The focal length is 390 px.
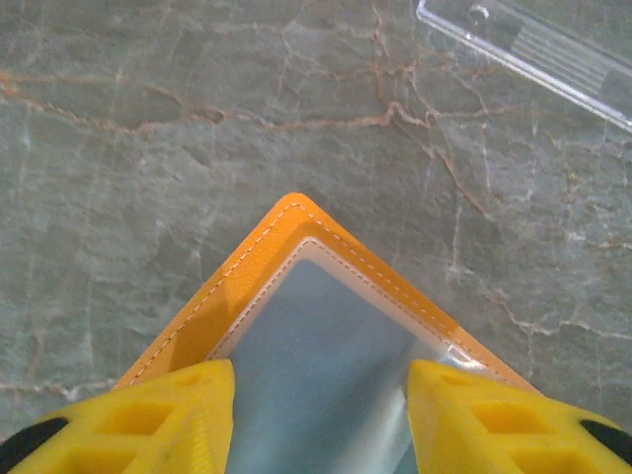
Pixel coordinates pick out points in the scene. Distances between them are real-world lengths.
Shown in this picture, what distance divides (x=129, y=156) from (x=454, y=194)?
0.326 feet

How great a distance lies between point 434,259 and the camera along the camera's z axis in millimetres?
112

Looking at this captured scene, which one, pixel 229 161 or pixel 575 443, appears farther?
pixel 229 161

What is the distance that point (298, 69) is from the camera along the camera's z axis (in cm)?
12.6

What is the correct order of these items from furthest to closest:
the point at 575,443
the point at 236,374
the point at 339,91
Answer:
1. the point at 339,91
2. the point at 236,374
3. the point at 575,443

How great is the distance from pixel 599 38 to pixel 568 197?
61 millimetres

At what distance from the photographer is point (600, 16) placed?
134 millimetres

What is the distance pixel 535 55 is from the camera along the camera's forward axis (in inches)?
5.09

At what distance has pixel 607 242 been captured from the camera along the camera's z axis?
11.5 centimetres

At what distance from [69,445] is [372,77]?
121mm

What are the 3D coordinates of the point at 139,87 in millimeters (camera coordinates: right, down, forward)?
(-58, -47, 122)

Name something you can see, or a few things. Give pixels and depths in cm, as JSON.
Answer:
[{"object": "open wallet", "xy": [326, 326], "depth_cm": 10.6}]

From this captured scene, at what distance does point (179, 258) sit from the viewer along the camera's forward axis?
109mm

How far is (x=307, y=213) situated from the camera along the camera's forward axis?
0.114 metres

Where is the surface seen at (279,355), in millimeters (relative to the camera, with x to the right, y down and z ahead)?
(-11, 33, 104)

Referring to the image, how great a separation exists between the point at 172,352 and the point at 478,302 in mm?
86

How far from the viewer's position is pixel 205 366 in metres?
0.085

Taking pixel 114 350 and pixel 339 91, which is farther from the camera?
pixel 339 91
